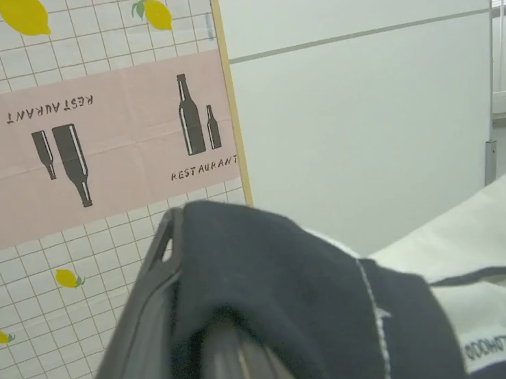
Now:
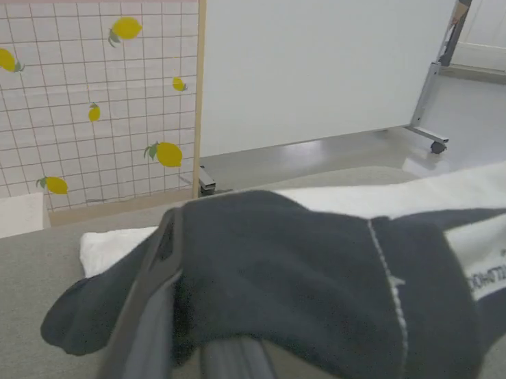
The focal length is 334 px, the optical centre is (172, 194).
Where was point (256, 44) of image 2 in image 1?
[300, 180]
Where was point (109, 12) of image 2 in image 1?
[158, 210]
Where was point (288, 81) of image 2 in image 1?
[342, 203]
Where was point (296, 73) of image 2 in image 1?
[349, 193]
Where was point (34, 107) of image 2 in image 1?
[98, 313]
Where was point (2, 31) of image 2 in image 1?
[61, 254]
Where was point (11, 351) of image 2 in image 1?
out of view
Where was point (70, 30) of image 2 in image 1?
[123, 235]
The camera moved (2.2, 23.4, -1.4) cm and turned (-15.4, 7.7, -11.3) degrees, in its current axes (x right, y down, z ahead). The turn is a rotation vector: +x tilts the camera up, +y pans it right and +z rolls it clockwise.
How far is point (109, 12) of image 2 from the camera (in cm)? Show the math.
Same point in image 1: (158, 210)
Lens distortion: small
Corrected for the turn = (158, 210) rotated by (15.4, -7.7, 11.3) degrees = (118, 111)
Shift in y = 111 - 12 = 99 px
Pixels from centre = 111 - 194 = -83 px
Depth = (focal length · move down - pixels from centre · move ahead) / shift = (334 · 23.4 - (-83) · (-1.4)) / 99 = (7815.6 - 116.2) / 99 = 7699.4 / 99 = 77.8 cm
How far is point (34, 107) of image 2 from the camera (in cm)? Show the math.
Same point in image 1: (98, 313)
Lens distortion: small
Corrected for the turn = (98, 313) rotated by (15.4, -7.7, 11.3) degrees = (41, 201)
Shift in y = 201 - 107 = 94 px
Pixels from centre = 201 - 194 = 7 px
Depth = (focal length · move down - pixels from centre · move ahead) / shift = (334 · 23.4 - 7 · (-1.4)) / 94 = (7815.6 - (-9.8)) / 94 = 7825.4 / 94 = 83.2 cm
